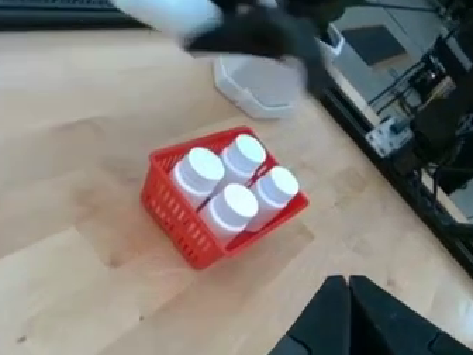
Relative to the gripper, how far over to the left or right is the white cylinder at [276, 186]? (in centimeters) Count right as positive. -3.5
Would the hand remain short of the red basket at [164, 200] following a 70 centimetres forward move along its axis? no
Say the depth of the white cylinder at [276, 186]. (in centimeters) 45.2
